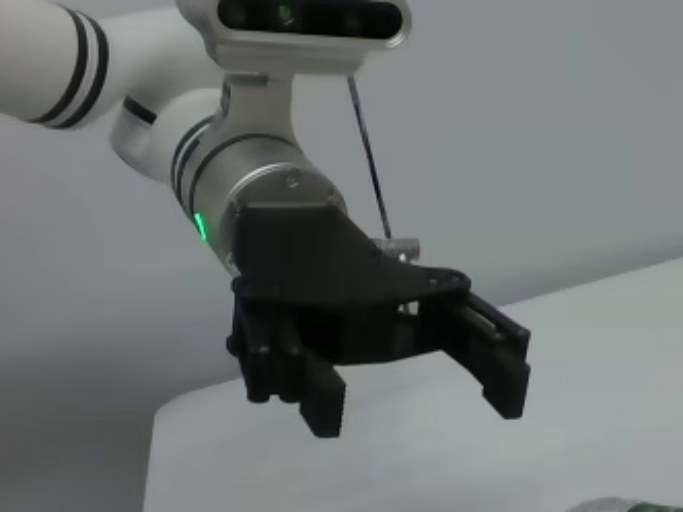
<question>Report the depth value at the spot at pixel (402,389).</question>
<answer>80.2 cm or so.</answer>
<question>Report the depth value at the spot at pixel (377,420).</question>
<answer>76.3 cm or so.</answer>
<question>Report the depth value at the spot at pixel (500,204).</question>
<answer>91.8 cm or so.</answer>
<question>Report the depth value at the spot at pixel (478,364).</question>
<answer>48.3 cm or so.</answer>
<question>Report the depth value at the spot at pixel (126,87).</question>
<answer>61.1 cm or so.</answer>
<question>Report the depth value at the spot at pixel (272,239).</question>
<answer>50.1 cm or so.</answer>
